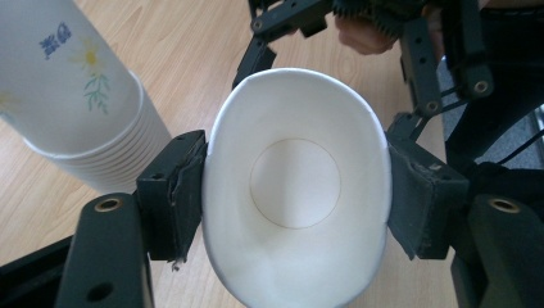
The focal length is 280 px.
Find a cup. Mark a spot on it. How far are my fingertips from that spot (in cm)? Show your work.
Where the fingertips would meet: at (295, 172), depth ≈ 11.4 cm
Cup: at (295, 186), depth ≈ 13.3 cm
Ahead = object depth - fingertip depth = 13.3 - 11.4 = 1.9 cm
Right of the fingertips ≈ 0.2 cm
Down from the fingertips ≈ 0.8 cm
Straight-line distance = √(ahead² + right² + down²) = √(1.9² + 0.2² + 0.8²) = 2.1 cm
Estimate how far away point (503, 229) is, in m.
0.060
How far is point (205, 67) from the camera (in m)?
0.320
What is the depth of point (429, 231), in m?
0.075
